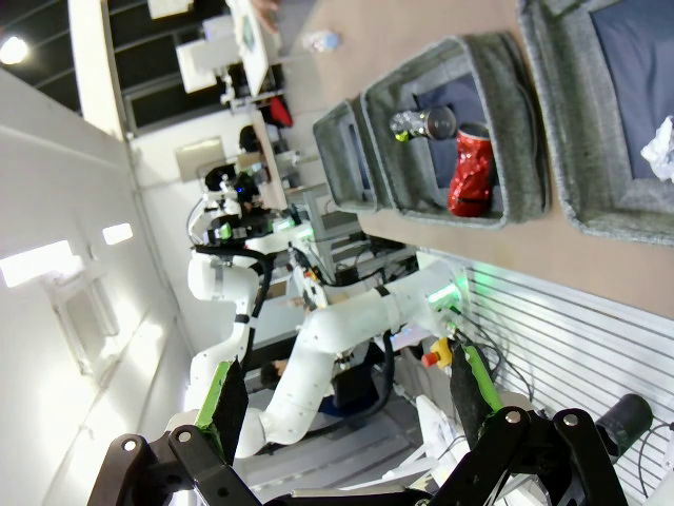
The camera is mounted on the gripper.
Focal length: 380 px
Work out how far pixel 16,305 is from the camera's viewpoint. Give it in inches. About 66.6 inches.
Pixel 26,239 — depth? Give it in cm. Depth: 197.5 centimeters.
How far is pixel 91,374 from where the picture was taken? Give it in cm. Around 233.5 centimeters.
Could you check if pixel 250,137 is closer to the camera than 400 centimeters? yes
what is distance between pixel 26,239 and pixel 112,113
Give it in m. Around 3.713 meters.
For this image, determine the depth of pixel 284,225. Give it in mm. I'd say 2752 millimeters.
